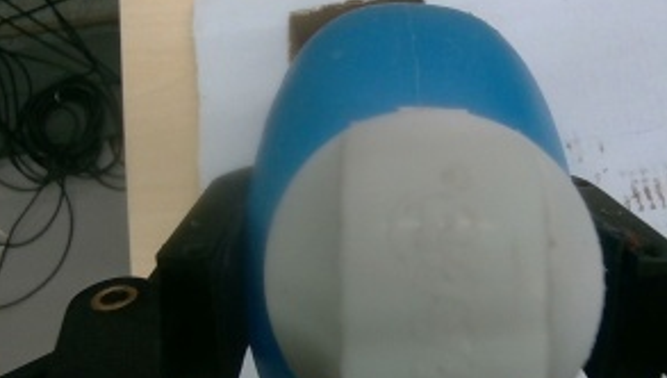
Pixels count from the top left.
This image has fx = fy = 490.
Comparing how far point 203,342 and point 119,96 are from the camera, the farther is point 119,96.
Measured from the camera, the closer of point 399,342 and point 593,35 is point 399,342.
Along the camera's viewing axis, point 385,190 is 2 inches out.
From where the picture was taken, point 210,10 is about 21 inches away.
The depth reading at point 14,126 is 45 inches.
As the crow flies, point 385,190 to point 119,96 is 47 inches.
